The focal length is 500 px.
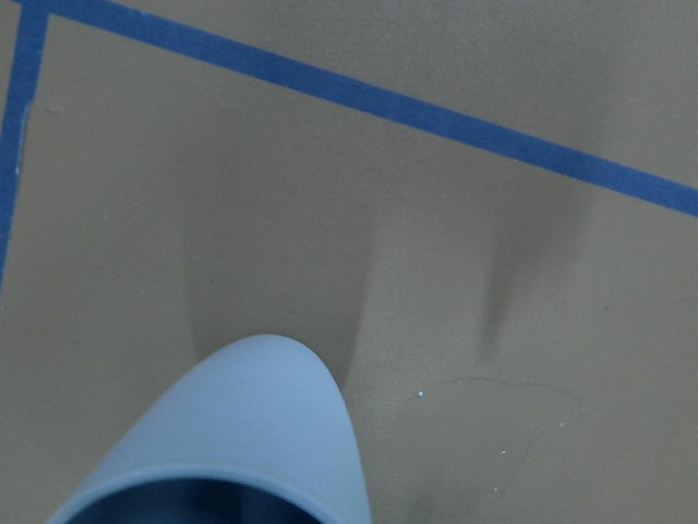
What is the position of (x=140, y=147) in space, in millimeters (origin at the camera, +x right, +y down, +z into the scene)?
(-78, -42, 187)

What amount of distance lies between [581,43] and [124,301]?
200 millimetres

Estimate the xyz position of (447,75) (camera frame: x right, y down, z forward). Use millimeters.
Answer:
(36, -68, 184)

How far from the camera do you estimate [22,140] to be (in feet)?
0.608

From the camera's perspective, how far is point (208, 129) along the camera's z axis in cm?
18.6

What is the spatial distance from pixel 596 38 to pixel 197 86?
0.146m

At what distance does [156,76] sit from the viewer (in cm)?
18.2

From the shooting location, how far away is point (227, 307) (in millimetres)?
202

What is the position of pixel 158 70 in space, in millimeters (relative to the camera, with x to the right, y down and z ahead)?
(-69, -69, 181)

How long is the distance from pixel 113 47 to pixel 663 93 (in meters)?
0.202

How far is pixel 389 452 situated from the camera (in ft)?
0.718

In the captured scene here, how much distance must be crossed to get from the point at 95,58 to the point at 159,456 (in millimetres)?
143

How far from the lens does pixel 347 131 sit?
7.40 inches

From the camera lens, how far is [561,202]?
0.196 m

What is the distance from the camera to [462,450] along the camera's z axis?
0.721 feet

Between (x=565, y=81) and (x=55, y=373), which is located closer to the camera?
(x=565, y=81)

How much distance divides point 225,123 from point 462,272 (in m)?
0.108

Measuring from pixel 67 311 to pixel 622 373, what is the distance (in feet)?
0.757

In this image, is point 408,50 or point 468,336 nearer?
point 408,50

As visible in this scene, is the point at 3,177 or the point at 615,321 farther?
the point at 615,321

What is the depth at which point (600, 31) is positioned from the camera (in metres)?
0.182
